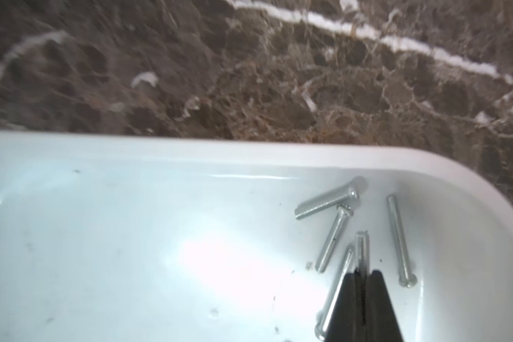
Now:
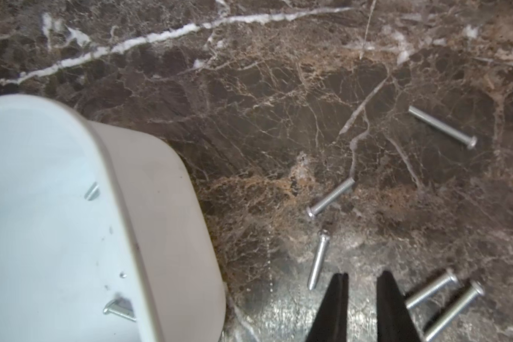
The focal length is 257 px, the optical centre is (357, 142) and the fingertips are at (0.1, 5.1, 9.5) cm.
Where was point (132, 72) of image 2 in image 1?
[398, 82]
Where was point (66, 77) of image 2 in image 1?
[307, 37]
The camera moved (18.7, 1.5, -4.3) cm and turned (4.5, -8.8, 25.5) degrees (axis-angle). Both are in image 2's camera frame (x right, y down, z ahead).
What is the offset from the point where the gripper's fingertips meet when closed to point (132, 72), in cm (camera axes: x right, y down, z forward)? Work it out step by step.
In image 1: (398, 82)
Lens distortion: small
Corrected for the turn = (398, 82) rotated by (-4.5, 8.8, -25.5) degrees = (411, 80)
Parallax in x = 411 - 132 = 279 px
Pixels from centre = 411 - 357 = 54 px
Depth = (focal length · move right - pixels from centre · move ahead) / parallax = (257 · 18.7 - 54 · (-4.3)) / 279 = (4805.9 - (-232.2)) / 279 = 5038.1 / 279 = 18.1 cm
Right of the camera ≈ -16.0 cm
Down from the camera ≈ -4.7 cm
Offset = (right, down, depth) - fingertips = (-16.0, -4.7, 18.1) - (0.1, 5.1, 9.5) = (-16.1, -9.8, 8.6) cm
If I closed now, would that point be between the fingertips? no
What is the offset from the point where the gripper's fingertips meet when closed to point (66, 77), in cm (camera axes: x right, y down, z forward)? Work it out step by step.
In image 1: (307, 37)
Lens distortion: small
Corrected for the turn = (307, 37) rotated by (-4.5, 8.8, -25.5) degrees = (313, 83)
Parallax in x = 313 - 66 = 247 px
Pixels from centre = 313 - 357 = -44 px
Depth = (focal length · move right - pixels from centre · move ahead) / parallax = (257 · 18.7 - (-44) · (-4.3)) / 247 = (4805.9 - 189.2) / 247 = 4616.7 / 247 = 18.7 cm
Right of the camera ≈ -21.4 cm
Down from the camera ≈ -4.5 cm
Offset = (right, down, depth) - fingertips = (-21.4, -4.5, 18.7) - (0.1, 5.1, 9.5) = (-21.5, -9.6, 9.2) cm
If I closed now, would that point be between the fingertips? no
